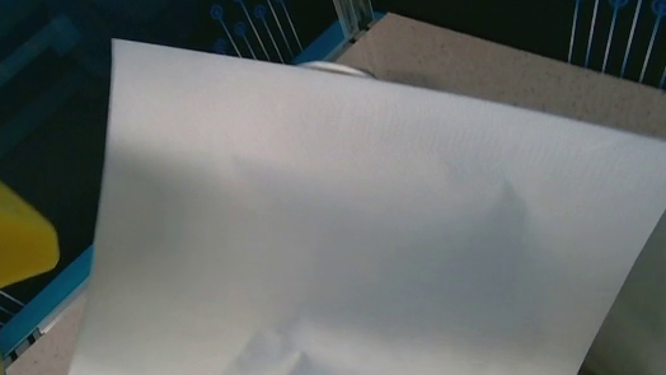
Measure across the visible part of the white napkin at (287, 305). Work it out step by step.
True size ≈ 18.7 cm
Endpoints: (92, 275), (584, 352)
Size in the image = sqrt((584 - 92)^2 + (352 - 275)^2) = 498 px
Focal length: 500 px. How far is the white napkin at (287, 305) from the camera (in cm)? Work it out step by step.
Depth = focal length * true size / size in the image = 500 * 18.7 / 498 = 18.8 cm
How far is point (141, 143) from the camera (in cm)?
18.7
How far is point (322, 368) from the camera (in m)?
0.19
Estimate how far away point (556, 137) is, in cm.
17.0
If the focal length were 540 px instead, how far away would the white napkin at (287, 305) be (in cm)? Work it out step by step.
Depth = focal length * true size / size in the image = 540 * 18.7 / 498 = 20.3 cm
